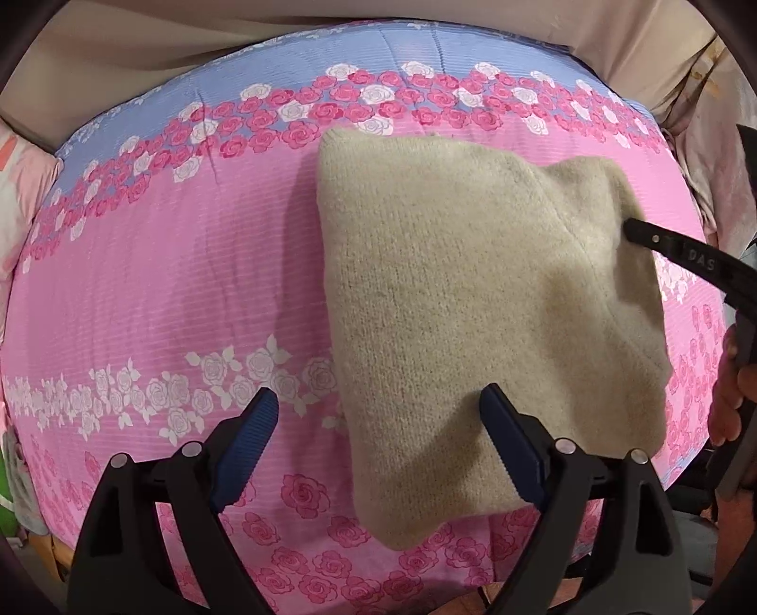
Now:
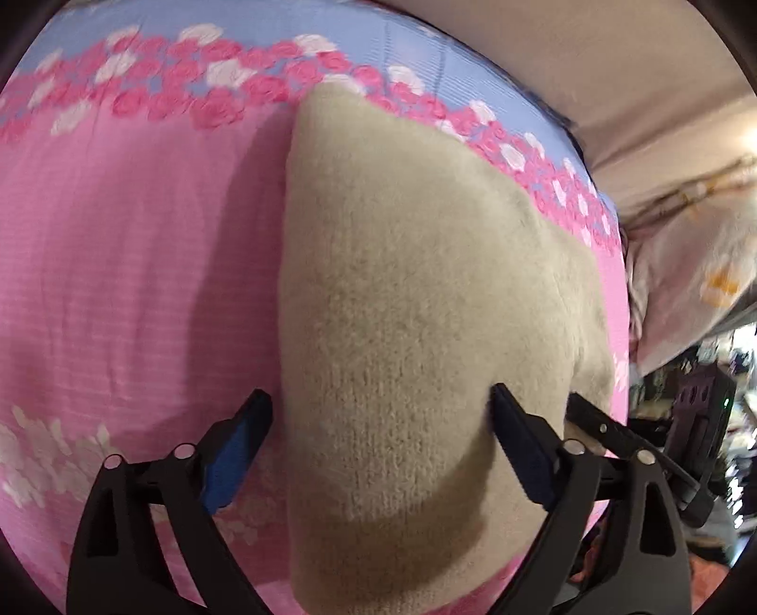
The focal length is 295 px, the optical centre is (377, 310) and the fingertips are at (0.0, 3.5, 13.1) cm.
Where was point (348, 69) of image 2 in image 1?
[374, 79]
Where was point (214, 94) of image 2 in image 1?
[293, 126]
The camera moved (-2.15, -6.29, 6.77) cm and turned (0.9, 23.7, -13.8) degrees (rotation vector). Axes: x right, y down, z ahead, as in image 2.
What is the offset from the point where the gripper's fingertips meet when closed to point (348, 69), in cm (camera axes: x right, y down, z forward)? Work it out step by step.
Same point in image 1: (374, 79)
Lens distortion: too large to triangulate
Estimated depth ~ 18.0 cm
Right of the camera ~ -2.4 cm
Down from the camera ~ -19.8 cm
From the fingertips = (right, down, depth) - fingertips = (-2.4, -19.8, 18.0) - (0.0, 3.5, 13.1) = (-2.4, -23.3, 4.9) cm
Between the fingers? no
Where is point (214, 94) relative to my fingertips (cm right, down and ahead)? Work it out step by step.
Same point in image 1: (293, 126)
Lens distortion: too large to triangulate
Estimated depth ~ 13.3 cm
Right of the camera ~ -10.9 cm
Down from the camera ~ -14.5 cm
From the fingertips = (right, down, depth) - fingertips = (-10.9, -14.5, 13.3) - (0.0, 3.5, 13.1) = (-10.9, -18.0, 0.2) cm
Between the fingers? no
